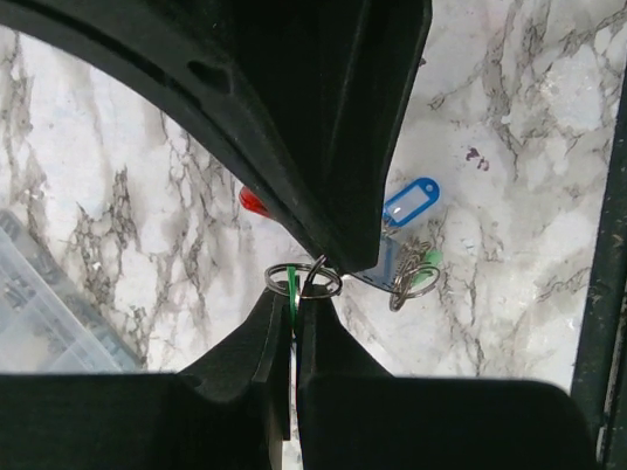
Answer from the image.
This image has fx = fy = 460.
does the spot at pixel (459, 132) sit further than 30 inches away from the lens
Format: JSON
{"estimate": false}
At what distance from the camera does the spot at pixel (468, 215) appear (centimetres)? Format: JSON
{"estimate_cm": 34.0}
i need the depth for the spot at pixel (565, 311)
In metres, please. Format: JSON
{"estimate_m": 0.331}
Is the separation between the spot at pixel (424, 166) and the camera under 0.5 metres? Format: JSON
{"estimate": true}
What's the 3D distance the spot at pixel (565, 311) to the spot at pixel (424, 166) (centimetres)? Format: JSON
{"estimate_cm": 14.9}
